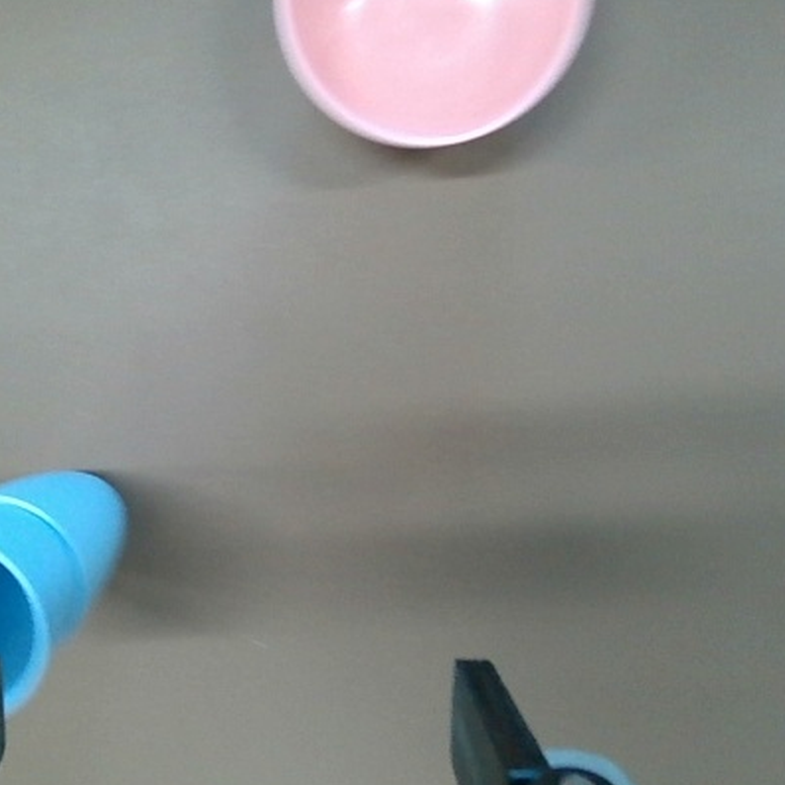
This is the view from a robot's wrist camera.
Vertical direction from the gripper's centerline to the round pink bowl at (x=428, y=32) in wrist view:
up
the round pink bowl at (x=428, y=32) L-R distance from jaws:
0.083 m right
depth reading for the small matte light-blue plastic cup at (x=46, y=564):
0.305 m
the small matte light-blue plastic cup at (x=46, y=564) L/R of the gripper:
left
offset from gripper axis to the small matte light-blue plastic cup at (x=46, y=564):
0.083 m left, then 0.022 m down
